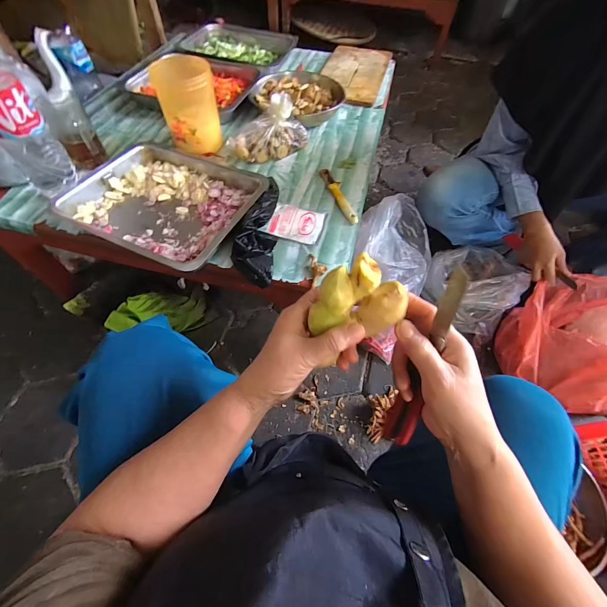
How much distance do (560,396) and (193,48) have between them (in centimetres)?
142.9

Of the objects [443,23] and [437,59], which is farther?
[437,59]

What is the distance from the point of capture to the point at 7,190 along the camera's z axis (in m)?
0.623

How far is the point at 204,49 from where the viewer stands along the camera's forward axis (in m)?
0.962

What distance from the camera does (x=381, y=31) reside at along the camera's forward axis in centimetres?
181.8

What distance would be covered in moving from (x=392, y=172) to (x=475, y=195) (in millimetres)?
598

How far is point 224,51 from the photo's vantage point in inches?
38.27

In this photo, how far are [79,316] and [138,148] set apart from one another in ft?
1.654

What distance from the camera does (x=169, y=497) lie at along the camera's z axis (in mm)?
272

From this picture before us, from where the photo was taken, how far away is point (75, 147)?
2.096 ft

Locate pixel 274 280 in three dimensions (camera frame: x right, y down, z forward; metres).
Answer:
(-0.051, -0.041, 0.527)

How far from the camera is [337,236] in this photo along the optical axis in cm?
58.3

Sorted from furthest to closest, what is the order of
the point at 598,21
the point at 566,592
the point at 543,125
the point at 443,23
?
the point at 443,23
the point at 543,125
the point at 598,21
the point at 566,592

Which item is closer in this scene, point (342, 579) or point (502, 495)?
point (342, 579)

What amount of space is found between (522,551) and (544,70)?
2.520ft

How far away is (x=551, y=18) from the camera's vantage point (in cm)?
54.5

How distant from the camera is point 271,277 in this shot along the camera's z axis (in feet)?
1.727

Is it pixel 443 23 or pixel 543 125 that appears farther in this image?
pixel 443 23

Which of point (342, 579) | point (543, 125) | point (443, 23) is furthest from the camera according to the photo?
point (443, 23)

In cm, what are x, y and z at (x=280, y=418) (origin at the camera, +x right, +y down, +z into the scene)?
(-5.5, 28.0, 73.0)

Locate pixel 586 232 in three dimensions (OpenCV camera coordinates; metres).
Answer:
(1.006, -0.253, 1.070)

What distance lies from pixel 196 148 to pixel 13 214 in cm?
38.1

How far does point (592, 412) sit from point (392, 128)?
1324 mm
